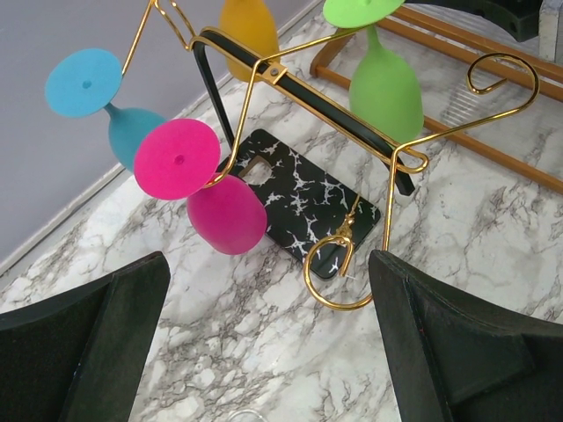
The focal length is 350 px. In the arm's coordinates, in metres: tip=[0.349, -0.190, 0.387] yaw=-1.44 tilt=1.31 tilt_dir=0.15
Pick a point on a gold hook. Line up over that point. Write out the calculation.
Gold hook: pixel (343, 239)
Spot straight below the gripper: (303, 340)
Error right in the picture ~ 0.065 m
Error up in the picture ~ 0.135 m
Picture right, in the arm's axes = (cos(yaw), sin(yaw)) = (cos(-1.44), sin(-1.44)) = (0.130, -0.991)
Picture up, in the arm's axes = (-sin(yaw), cos(yaw)) = (0.991, 0.130)
Move = error right * picture right + error up * picture up = 0.065 * (0.130, -0.991) + 0.135 * (0.991, 0.130) = (0.142, -0.047) m
New position = tip + move = (0.349, -0.190) + (0.142, -0.047) = (0.491, -0.237) m
Length of the move = sqrt(0.142**2 + (-0.047)**2) = 0.150 m
Lined up already (within 0.02 m)? 0.150 >= 0.02, so no
